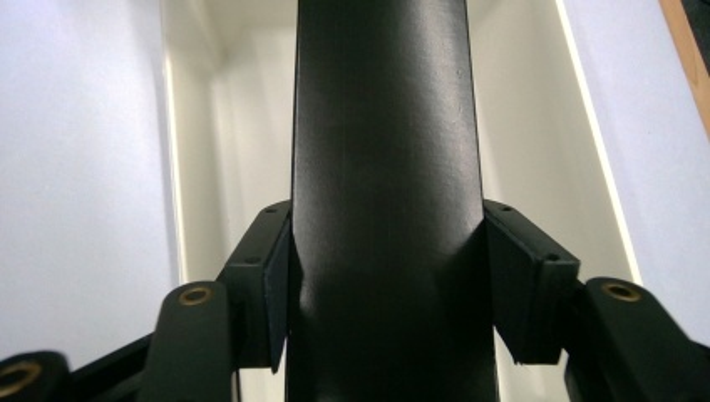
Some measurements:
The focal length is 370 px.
* **farther from viewpoint the tray seen at (x=536, y=126) vs the cylinder seen at (x=385, y=168):** The tray.
* **point (x=238, y=146) camera depth:** 0.224 m.
* **depth reading for point (x=262, y=382):** 0.203 m.
* **camera-to-point (x=630, y=176) distance:** 0.284 m.
